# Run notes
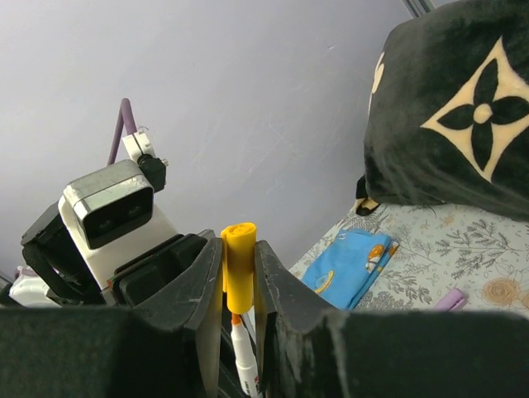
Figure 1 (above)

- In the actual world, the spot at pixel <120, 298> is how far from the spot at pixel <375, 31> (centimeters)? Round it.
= 77
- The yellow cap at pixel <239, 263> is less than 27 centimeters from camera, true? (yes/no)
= yes
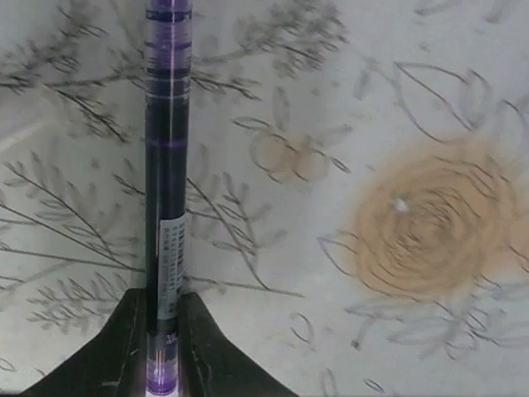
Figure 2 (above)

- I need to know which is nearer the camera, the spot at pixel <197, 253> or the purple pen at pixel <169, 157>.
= purple pen at pixel <169, 157>
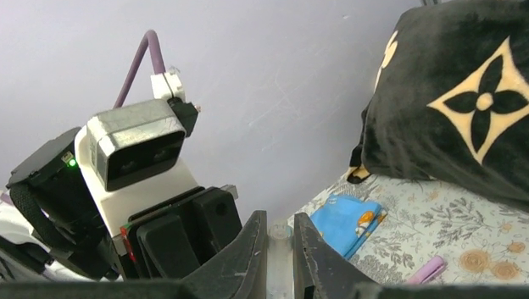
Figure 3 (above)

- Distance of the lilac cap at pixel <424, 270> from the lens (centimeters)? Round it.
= 49
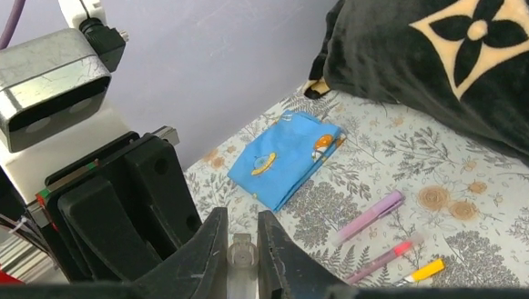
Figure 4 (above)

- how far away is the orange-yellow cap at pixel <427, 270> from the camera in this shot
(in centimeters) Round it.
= 48
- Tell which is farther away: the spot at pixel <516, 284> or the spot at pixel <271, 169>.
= spot at pixel <271, 169>
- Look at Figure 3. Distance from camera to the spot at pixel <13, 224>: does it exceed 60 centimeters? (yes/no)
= no
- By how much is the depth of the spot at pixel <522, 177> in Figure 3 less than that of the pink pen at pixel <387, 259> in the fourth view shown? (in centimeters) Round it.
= 7
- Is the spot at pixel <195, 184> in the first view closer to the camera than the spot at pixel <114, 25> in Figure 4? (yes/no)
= no
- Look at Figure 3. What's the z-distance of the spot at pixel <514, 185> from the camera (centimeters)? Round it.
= 45
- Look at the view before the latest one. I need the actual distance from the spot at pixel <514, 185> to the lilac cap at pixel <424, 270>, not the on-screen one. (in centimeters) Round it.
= 16
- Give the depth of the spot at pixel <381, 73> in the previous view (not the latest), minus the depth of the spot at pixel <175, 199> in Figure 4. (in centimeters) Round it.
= 47
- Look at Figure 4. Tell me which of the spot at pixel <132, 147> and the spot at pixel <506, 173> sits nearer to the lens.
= spot at pixel <132, 147>
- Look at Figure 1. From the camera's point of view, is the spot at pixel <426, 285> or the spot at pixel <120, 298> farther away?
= spot at pixel <426, 285>
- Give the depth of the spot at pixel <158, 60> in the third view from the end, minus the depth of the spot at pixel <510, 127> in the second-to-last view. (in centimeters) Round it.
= -31
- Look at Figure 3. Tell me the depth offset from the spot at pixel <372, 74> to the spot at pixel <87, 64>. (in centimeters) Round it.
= -18
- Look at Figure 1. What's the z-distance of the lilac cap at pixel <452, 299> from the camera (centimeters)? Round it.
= 47
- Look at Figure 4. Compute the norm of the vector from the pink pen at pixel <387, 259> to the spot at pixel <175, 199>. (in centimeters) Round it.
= 40
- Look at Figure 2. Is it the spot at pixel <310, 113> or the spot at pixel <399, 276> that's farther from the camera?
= spot at pixel <399, 276>
